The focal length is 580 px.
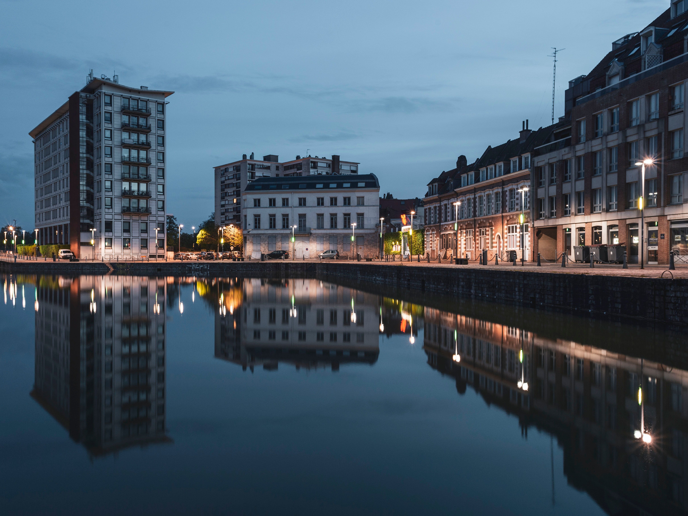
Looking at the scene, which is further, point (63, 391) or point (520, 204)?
point (520, 204)

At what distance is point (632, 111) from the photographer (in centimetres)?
3713

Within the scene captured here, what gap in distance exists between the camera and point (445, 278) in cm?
3521

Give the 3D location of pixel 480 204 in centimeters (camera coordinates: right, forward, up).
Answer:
(1421, 5996, 555)

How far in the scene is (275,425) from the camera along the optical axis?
9019 millimetres

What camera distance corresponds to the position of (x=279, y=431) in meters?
8.67

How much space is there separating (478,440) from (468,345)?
28.0 feet

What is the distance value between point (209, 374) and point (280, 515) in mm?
7404

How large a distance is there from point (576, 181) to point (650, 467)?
39.3 metres

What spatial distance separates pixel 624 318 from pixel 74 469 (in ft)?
61.1

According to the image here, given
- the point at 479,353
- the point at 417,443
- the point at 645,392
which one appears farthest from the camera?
the point at 479,353

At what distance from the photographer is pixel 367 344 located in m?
17.5

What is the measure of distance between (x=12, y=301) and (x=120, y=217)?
4772cm

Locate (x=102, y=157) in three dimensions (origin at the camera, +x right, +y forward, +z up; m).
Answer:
(-31.05, 75.29, 12.96)

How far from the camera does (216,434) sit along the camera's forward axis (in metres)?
8.51

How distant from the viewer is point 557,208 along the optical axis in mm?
45439

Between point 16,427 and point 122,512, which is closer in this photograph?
point 122,512

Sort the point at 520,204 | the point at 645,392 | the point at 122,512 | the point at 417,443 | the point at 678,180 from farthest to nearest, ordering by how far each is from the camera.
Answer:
the point at 520,204, the point at 678,180, the point at 645,392, the point at 417,443, the point at 122,512

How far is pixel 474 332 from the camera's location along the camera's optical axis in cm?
1891

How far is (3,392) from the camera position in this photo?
36.9 ft

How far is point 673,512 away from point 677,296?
1438cm

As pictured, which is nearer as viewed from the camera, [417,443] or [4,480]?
[4,480]

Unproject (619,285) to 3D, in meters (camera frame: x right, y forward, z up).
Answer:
(9.94, 20.79, -1.01)
